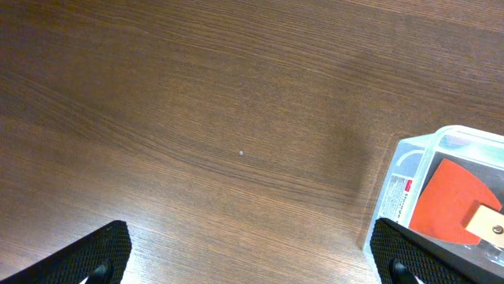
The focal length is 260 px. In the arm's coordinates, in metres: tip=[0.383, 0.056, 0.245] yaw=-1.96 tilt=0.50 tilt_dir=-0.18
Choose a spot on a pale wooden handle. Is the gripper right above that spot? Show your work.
Pale wooden handle: at (485, 225)
Going straight down, the gripper lands at: (273, 173)
Error right in the image: about 0.243 m
Error up in the image: about -0.052 m
Image right, in the arm's axes = (cos(yaw), sin(yaw)) = (cos(-1.96), sin(-1.96)) = (-0.379, -0.925)
Image up, in the arm's axes = (-sin(yaw), cos(yaw)) = (0.925, -0.379)
Move = error right * image right + error up * image up = 0.243 * (-0.379, -0.925) + (-0.052) * (0.925, -0.379) = (-0.140, -0.205) m
New position = tip + move = (0.383, 0.056) + (-0.140, -0.205) = (0.243, -0.149) m
Distance to move = sqrt((-0.140)^2 + (-0.205)^2) = 0.248 m
Lined up (within 0.02 m)? 0.248 >= 0.02, so no
